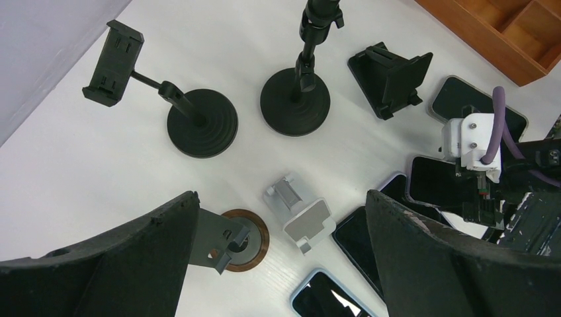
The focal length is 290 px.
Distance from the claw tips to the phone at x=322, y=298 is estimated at 33.3 cm.
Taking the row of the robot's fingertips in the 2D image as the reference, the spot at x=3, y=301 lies below it.
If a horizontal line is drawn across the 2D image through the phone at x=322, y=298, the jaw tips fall above it.
